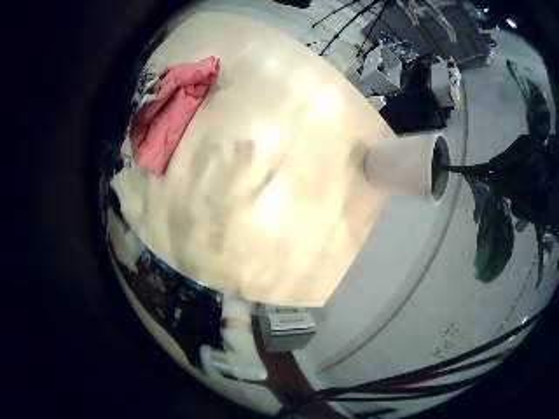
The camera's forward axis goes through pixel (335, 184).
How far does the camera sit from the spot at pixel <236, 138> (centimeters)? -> 23.8cm
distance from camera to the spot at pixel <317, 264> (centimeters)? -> 38.5cm
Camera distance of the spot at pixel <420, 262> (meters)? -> 0.601m
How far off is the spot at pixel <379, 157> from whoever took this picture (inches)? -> 13.8in
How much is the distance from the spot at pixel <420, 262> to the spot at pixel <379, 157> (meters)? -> 0.689m
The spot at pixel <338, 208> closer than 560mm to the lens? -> yes
